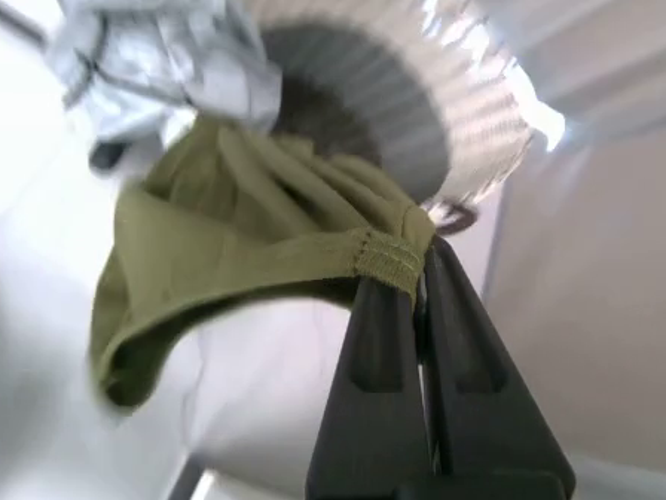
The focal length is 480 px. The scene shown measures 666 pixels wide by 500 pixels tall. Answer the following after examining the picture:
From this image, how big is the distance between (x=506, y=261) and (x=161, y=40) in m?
1.02

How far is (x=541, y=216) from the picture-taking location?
47.38 inches

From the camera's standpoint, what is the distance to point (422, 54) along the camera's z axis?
0.72 meters

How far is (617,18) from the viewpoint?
1073 millimetres

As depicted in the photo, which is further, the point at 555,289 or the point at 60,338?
the point at 555,289

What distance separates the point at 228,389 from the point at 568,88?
46.49 inches

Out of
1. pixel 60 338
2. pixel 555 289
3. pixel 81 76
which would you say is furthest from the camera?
pixel 555 289

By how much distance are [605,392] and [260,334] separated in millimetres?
670

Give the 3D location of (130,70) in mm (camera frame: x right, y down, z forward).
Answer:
(-171, -152, 423)

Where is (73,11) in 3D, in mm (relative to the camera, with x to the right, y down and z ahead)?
(-219, -203, 426)

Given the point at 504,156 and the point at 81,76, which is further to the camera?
the point at 504,156

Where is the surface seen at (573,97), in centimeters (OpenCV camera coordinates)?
(68.3, -43.4, 133.0)

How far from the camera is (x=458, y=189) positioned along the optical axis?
705mm

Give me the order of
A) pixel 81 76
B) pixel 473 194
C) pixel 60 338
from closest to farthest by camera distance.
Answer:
1. pixel 81 76
2. pixel 473 194
3. pixel 60 338

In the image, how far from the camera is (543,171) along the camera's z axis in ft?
4.18

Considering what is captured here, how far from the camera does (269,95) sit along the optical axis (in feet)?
1.69

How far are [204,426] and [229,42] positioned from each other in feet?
2.10

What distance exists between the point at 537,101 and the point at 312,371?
3.352 ft

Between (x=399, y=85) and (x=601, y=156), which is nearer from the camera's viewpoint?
(x=399, y=85)

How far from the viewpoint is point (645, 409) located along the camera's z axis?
2.690ft

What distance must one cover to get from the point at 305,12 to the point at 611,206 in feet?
2.76

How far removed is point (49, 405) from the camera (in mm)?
731

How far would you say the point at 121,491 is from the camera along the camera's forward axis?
76.1 centimetres
